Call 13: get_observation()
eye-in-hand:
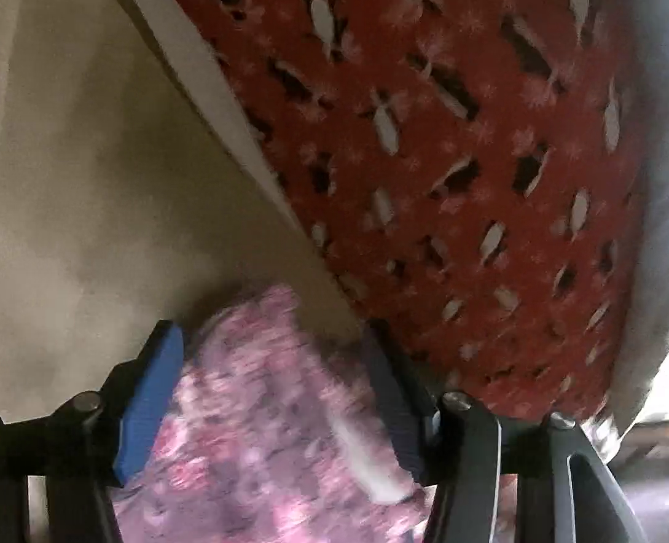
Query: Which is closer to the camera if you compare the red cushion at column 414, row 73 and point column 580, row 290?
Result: the red cushion at column 414, row 73
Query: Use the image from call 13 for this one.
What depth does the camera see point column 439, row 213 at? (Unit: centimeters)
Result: 27.6 cm
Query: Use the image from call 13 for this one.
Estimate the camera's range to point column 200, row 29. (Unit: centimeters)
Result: 20.7 cm
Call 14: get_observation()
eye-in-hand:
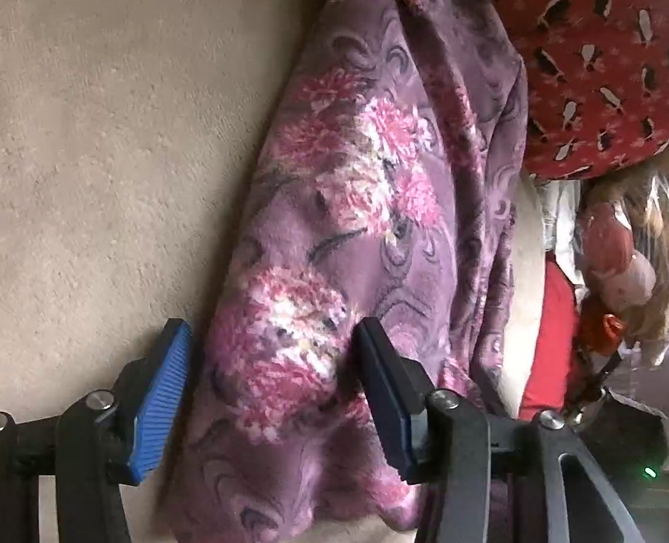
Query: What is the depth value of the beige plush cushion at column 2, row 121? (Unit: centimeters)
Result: 8.2 cm
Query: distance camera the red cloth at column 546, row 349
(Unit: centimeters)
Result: 59.7 cm
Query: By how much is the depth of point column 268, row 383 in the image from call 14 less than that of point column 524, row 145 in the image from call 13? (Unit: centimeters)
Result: 9.4 cm
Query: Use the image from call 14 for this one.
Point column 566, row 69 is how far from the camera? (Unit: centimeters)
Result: 28.7 cm
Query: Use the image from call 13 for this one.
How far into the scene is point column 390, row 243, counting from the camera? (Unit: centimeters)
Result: 32.3 cm
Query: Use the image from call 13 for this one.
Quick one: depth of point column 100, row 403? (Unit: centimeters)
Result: 7.0 cm
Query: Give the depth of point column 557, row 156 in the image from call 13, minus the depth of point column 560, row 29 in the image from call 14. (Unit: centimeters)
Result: -4.5 cm
